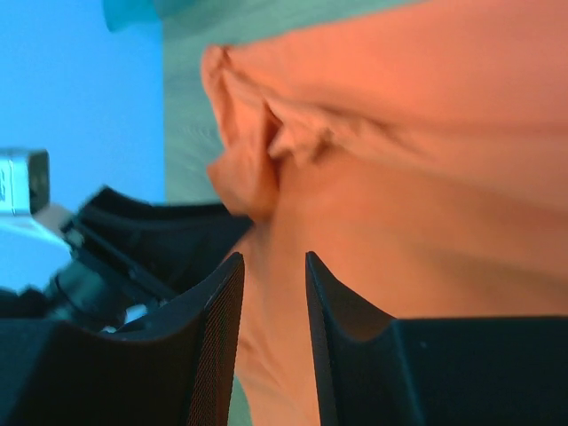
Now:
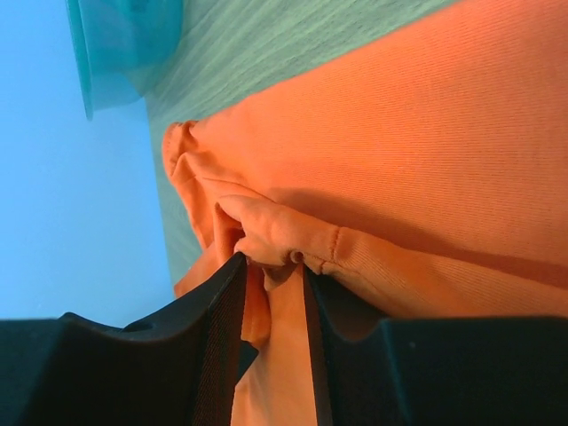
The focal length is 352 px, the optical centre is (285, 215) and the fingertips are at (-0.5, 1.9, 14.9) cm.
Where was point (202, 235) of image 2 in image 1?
[227, 137]
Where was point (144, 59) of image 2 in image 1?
out of view
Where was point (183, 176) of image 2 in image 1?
[219, 87]
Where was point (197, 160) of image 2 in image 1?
[234, 76]
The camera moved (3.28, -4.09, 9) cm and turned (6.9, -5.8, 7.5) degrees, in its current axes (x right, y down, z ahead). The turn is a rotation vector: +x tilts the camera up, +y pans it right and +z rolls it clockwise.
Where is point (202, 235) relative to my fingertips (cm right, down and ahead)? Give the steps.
Same point in image 1: (227, 137)
Lens distortion: small
Without the rotation = (227, 137) rotated by (-6.9, 5.8, -7.5) degrees = (257, 187)
Shift in x = 257 - 202 = 55 px
Pixels from centre = 257 - 285 = -28 px
Depth = (focal length · move right - pixels from centre · move ahead) / shift = (352 · 3.28 - (-28) · 9) / 55 = (1154.56 - (-252)) / 55 = 1406.56 / 55 = 25.6 cm
Right of the camera = (x - centre x) · depth / focal length = (202 - 285) · 25.6 / 352 = -6.0 cm
Down from the camera = (y - centre y) · depth / focal length = (235 - 215) · 25.6 / 352 = 1.5 cm
Offset = (right, down, depth) - fingertips = (-6.0, 1.5, 25.6) - (-0.5, 1.9, 14.9) = (-5.5, -0.4, 10.7) cm
Between the fingers? no
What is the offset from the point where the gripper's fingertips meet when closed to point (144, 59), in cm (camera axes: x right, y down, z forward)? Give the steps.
Same point in image 1: out of view, so can't triangulate
Depth ≈ 27.4 cm
Right of the camera ≈ -11.2 cm
Down from the camera ≈ -12.3 cm
Offset = (right, down, depth) - fingertips = (-11.2, -12.3, 27.4) - (-0.5, 1.9, 14.9) = (-10.7, -14.2, 12.5) cm
Between the fingers? no
